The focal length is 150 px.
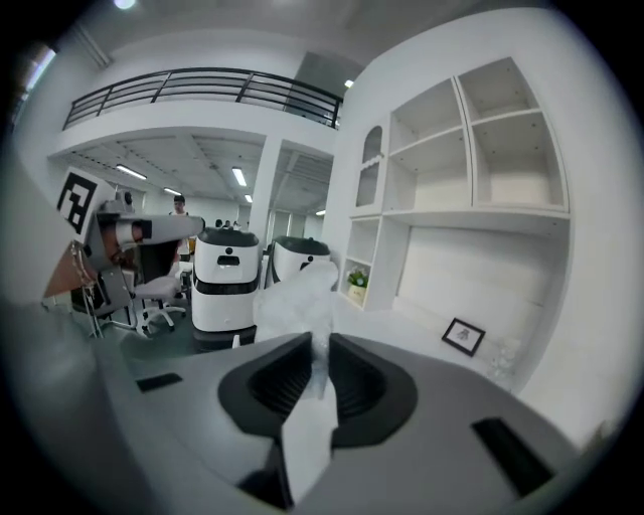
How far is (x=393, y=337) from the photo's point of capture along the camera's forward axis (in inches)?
21.70

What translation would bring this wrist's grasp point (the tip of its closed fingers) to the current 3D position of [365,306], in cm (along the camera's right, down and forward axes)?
(23.2, 19.4, 65.2)

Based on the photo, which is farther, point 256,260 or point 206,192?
point 206,192

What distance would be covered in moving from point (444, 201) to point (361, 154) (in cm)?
59.2

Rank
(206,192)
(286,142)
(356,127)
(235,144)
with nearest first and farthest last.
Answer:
1. (356,127)
2. (286,142)
3. (235,144)
4. (206,192)

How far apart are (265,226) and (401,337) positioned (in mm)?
1787

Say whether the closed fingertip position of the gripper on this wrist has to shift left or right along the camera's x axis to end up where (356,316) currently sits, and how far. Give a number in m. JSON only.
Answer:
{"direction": "right", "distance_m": 0.175}

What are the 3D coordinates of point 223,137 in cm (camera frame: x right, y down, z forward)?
(-156.4, -193.2, 176.1)

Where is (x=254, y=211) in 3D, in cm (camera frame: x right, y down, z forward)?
(-84.5, -58.4, 173.1)

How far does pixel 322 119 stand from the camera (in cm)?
202.2

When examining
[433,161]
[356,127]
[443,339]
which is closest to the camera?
[443,339]

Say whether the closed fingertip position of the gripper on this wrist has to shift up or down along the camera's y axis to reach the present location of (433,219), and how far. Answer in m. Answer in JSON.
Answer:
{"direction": "up", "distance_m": 0.219}

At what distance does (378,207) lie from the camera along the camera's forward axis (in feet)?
2.31

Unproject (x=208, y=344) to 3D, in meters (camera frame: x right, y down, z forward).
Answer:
(-0.957, 0.719, 0.998)

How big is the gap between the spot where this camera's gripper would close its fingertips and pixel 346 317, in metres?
0.64

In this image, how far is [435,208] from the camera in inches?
17.72

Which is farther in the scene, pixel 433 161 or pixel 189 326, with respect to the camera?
pixel 189 326

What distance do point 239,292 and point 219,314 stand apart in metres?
0.26

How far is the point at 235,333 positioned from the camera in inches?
45.40

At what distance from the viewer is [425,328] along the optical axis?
0.62 metres

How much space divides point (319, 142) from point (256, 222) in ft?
4.74

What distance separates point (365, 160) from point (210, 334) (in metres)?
1.76

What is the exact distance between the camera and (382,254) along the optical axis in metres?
0.74

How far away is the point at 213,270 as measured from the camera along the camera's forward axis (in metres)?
1.00

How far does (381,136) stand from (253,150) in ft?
8.54

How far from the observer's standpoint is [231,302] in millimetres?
1120
